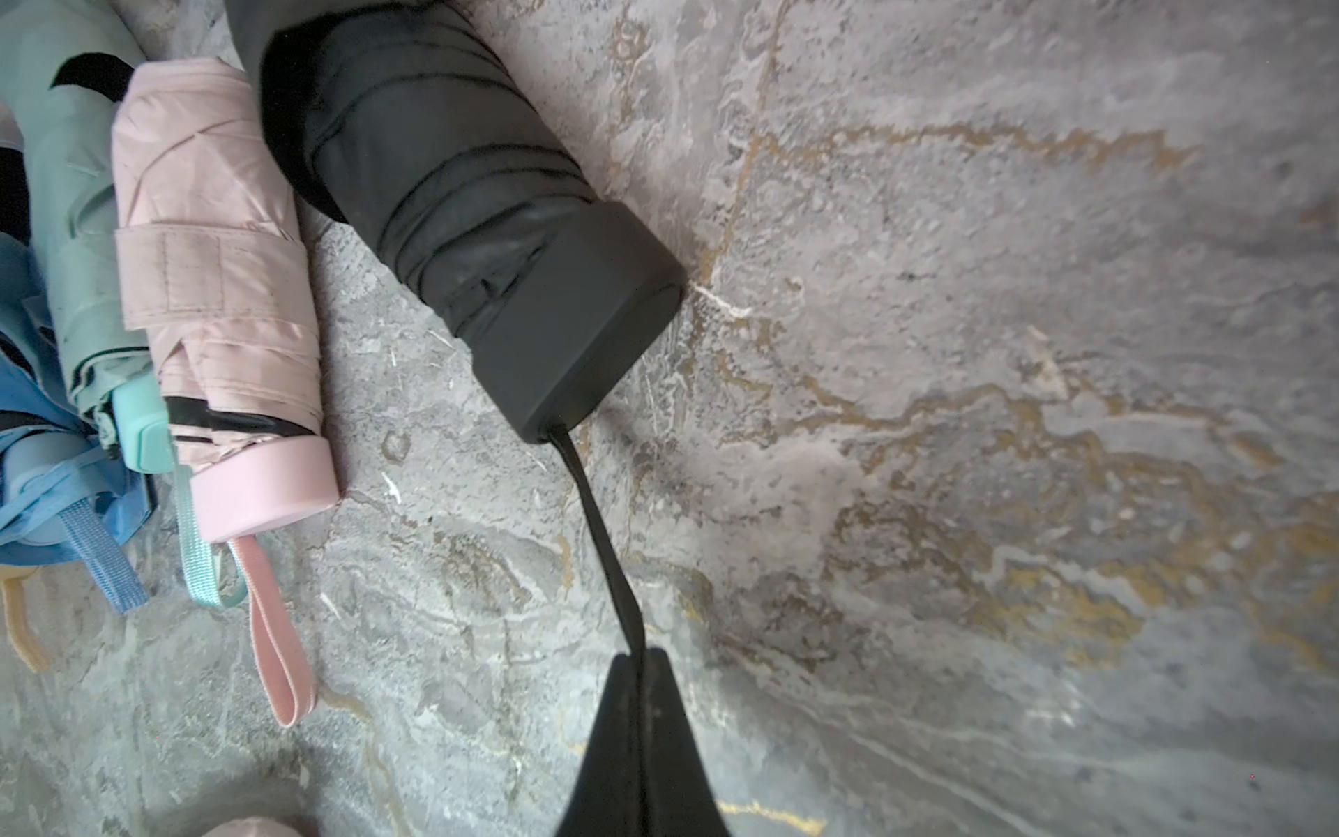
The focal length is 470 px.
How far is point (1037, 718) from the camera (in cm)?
8.8
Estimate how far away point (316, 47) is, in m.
0.12
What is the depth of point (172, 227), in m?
0.15
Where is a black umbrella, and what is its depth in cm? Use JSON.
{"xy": [411, 144], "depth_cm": 11.6}
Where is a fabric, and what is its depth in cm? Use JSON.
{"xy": [211, 254], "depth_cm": 15.8}
